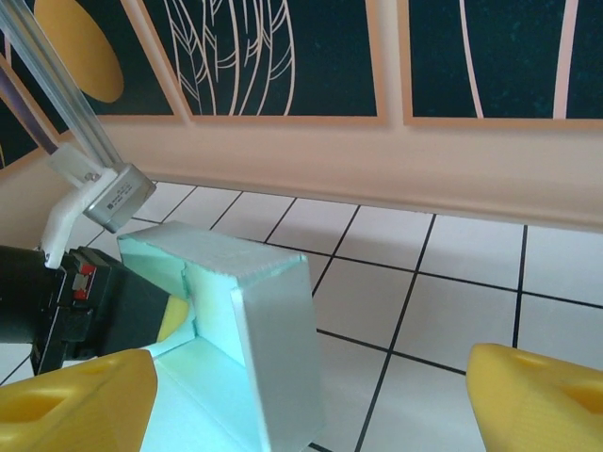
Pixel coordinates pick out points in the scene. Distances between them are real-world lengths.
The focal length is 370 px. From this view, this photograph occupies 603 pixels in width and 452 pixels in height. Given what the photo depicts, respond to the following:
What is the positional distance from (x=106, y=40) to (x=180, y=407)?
57.1 cm

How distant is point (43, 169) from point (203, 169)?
0.30 metres

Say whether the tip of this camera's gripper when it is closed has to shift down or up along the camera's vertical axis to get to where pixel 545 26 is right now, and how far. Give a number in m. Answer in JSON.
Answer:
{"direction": "up", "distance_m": 0.212}

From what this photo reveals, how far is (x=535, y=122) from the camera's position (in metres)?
0.38

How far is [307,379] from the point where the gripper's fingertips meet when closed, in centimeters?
11.0

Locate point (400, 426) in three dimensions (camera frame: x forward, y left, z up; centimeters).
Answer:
(29.7, -8.0, -15.8)

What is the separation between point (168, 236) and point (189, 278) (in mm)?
50

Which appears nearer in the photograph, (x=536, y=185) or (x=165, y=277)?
(x=165, y=277)

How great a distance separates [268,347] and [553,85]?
0.36 meters

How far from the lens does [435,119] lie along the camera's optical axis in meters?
0.42

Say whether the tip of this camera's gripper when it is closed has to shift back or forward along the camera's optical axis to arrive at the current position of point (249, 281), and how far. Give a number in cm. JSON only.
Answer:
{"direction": "forward", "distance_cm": 6.4}

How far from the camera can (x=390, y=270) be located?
416 millimetres

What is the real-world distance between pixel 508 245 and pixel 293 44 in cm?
33.5

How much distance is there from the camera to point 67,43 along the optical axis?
0.62 m

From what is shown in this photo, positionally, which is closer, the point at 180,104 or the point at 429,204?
the point at 429,204

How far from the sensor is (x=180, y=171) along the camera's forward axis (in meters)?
0.71

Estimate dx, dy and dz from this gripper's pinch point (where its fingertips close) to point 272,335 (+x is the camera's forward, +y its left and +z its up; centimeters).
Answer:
(7.7, 1.5, -1.4)

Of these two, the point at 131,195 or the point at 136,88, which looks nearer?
the point at 131,195

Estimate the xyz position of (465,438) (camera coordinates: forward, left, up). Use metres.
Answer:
(0.280, -0.125, -0.159)

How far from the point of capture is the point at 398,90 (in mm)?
419

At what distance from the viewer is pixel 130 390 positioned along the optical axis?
8.2 cm

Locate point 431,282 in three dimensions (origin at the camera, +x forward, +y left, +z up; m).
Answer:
(0.392, -0.138, -0.055)

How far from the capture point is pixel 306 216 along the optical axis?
520 mm

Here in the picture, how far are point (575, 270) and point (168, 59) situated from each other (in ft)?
1.89

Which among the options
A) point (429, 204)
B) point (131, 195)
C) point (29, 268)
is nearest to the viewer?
point (29, 268)

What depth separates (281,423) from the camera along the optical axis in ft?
0.61

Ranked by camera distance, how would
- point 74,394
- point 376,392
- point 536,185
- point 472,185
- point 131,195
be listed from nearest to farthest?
point 74,394 → point 131,195 → point 376,392 → point 536,185 → point 472,185
